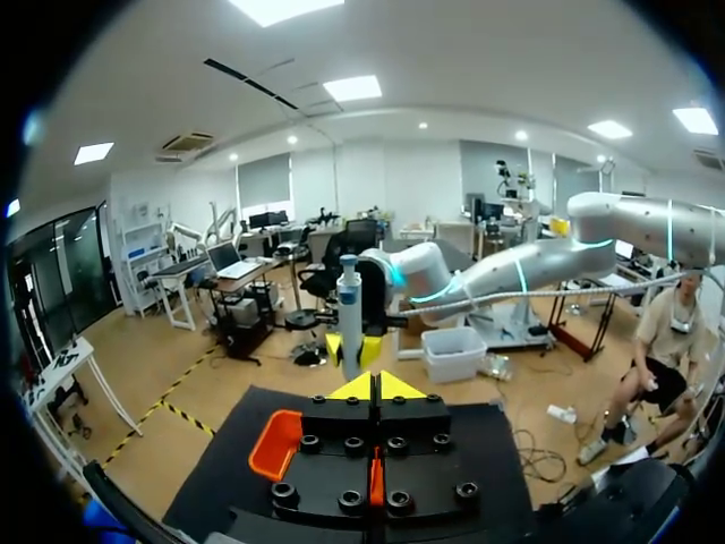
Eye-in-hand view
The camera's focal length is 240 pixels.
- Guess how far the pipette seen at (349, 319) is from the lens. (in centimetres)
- 24.3 cm.
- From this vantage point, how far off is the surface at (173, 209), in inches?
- 130.6 in.
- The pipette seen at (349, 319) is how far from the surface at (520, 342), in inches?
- 79.6 in.
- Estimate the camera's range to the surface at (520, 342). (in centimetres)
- 174.0 cm.
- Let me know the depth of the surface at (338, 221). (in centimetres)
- 441.6 cm.
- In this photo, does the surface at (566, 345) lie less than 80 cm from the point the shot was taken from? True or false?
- False.
